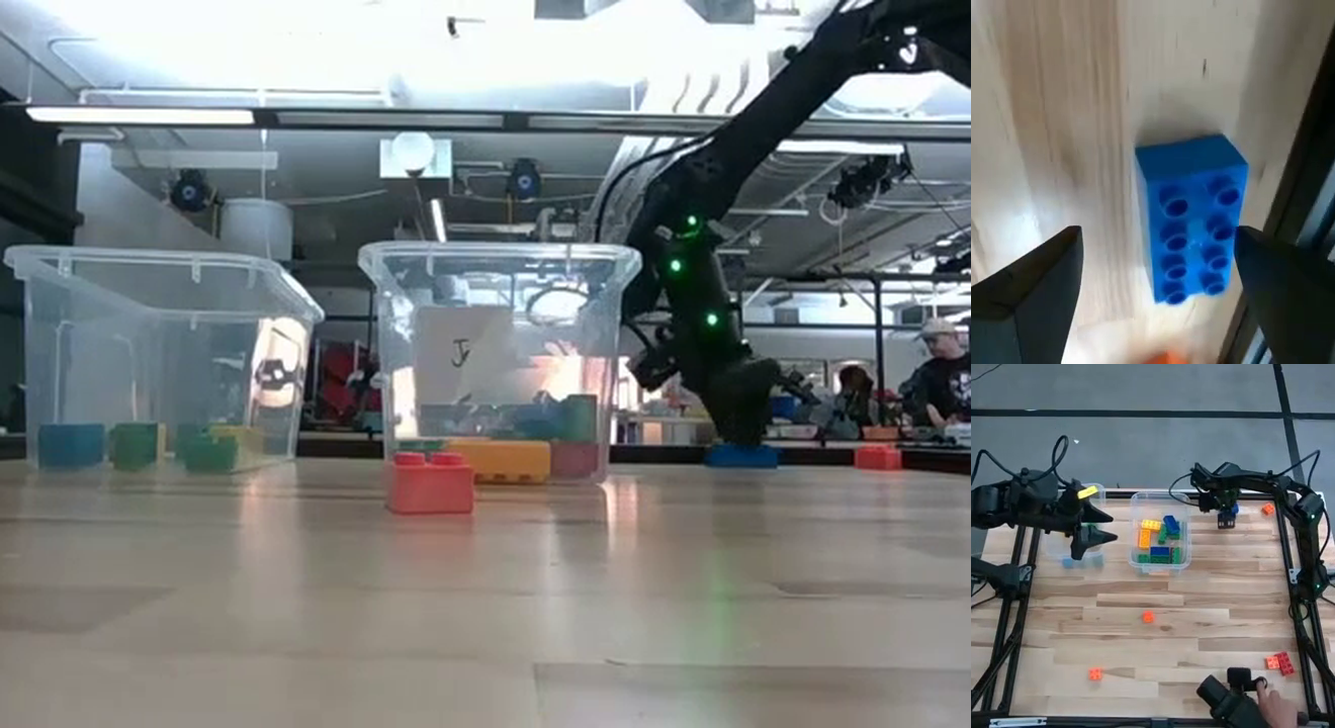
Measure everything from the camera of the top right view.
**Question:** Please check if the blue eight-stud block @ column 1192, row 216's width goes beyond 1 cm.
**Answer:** yes

